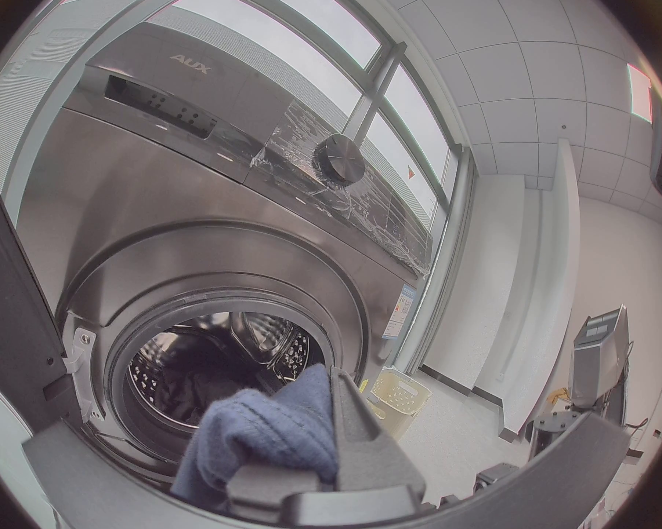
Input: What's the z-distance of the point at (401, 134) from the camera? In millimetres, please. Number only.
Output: 1382
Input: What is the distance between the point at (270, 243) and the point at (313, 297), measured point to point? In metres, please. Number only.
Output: 0.090
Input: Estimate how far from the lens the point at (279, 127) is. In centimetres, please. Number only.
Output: 15.6
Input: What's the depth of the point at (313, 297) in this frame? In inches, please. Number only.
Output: 9.4
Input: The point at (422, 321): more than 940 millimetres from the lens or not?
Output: Yes
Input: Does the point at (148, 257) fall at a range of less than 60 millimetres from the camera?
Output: No
